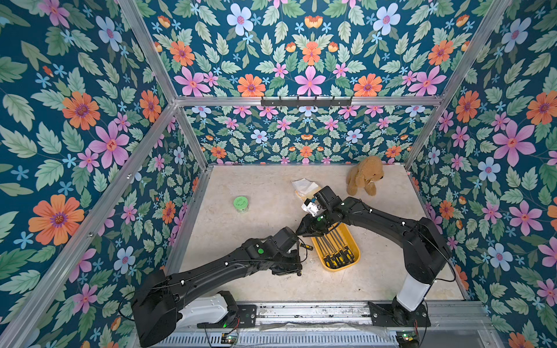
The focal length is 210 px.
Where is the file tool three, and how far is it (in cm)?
(338, 251), 89.4 cm
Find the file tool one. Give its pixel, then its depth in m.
(348, 253), 0.887 m
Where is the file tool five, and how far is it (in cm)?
(334, 256), 87.7 cm
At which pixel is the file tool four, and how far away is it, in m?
(338, 256), 0.871 m
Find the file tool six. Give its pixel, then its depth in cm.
(331, 257), 87.7 cm
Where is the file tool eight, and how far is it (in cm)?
(310, 248), 90.1 cm
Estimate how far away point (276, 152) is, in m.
1.209
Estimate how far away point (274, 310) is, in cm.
77.2
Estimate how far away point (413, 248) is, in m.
0.464
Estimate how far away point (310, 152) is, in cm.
120.5
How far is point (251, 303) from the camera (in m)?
0.789
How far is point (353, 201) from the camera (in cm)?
66.4
